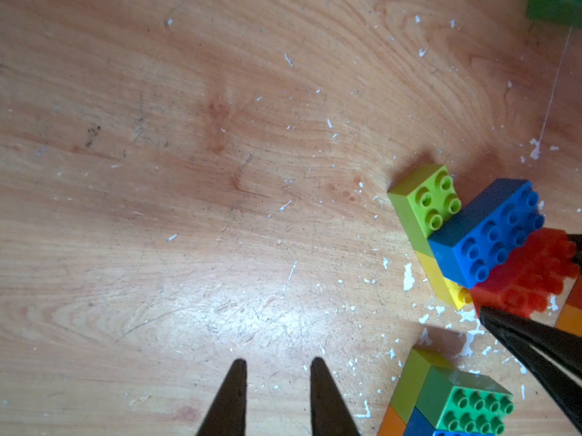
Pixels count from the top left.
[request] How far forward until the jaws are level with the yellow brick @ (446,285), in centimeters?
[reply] 8.2
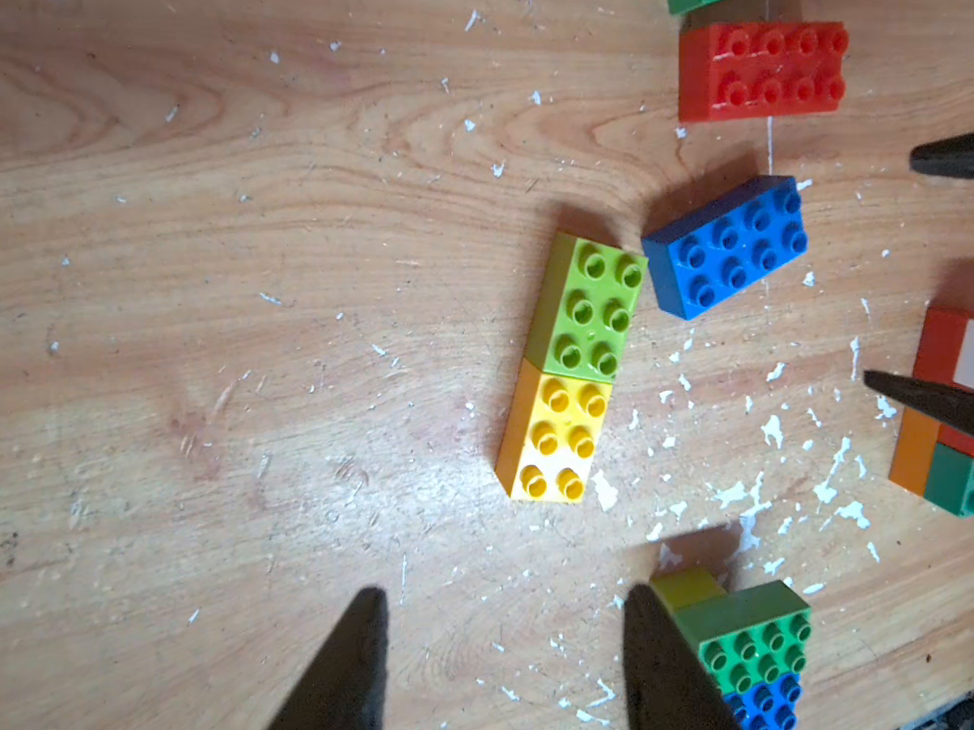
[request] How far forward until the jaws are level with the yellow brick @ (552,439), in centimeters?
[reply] 10.0
